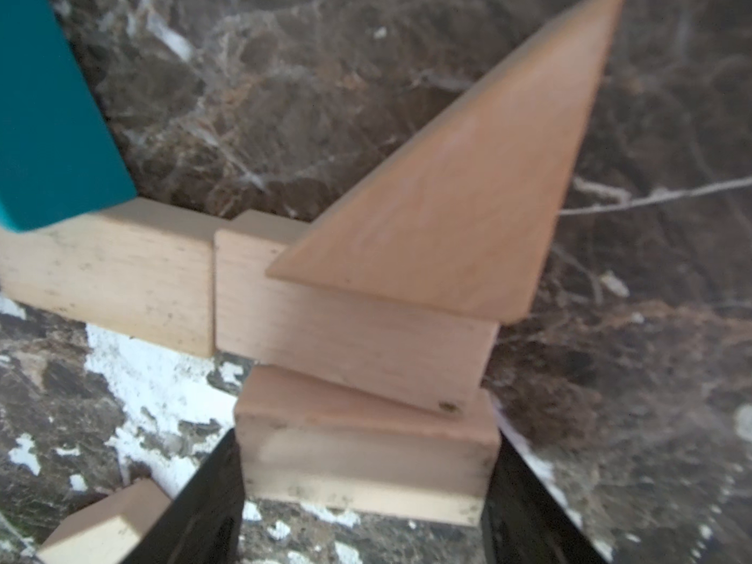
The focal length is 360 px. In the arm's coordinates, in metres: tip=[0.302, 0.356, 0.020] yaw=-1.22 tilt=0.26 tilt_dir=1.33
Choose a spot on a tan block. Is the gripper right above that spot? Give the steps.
Tan block: pixel (367, 471)
Spot straight below the gripper: (362, 449)
Offset right in the picture ~ 0.003 m
Offset up in the picture ~ 0.006 m, after correcting for the viewing angle (in raw pixels, the point is below the landing spot)
Picture right, in the arm's axes = (cos(yaw), sin(yaw)) = (cos(-1.22), sin(-1.22)) = (0.344, -0.939)
Picture up, in the arm's axes = (-sin(yaw), cos(yaw)) = (0.939, 0.344)
Move = offset right * picture right + offset up * picture up = 0.003 * (0.344, -0.939) + 0.006 * (0.939, 0.344) = (0.007, -0.001) m
Target = tip + move = (0.302, 0.356) + (0.007, -0.001) = (0.309, 0.355) m
Distance to move = sqrt(0.007**2 + (-0.001)**2) = 0.007 m
Lined up (within 0.02 m)? 0.007 < 0.02, so yes
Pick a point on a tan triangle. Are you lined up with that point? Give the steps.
Tan triangle: pixel (450, 187)
Spot straight below the gripper: (362, 449)
Offset right in the picture ~ 0.016 m
Offset up in the picture ~ 0.070 m
Picture right, in the arm's axes = (cos(yaw), sin(yaw)) = (cos(-1.22), sin(-1.22)) = (0.344, -0.939)
Picture up, in the arm's axes = (-sin(yaw), cos(yaw)) = (0.939, 0.344)
Move = offset right * picture right + offset up * picture up = 0.016 * (0.344, -0.939) + 0.070 * (0.939, 0.344) = (0.071, 0.009) m
Target = tip + move = (0.302, 0.356) + (0.071, 0.009) = (0.373, 0.365) m
Distance to move = sqrt(0.071**2 + 0.009**2) = 0.072 m
Lined up (within 0.02 m)? 0.072 >= 0.02, so no
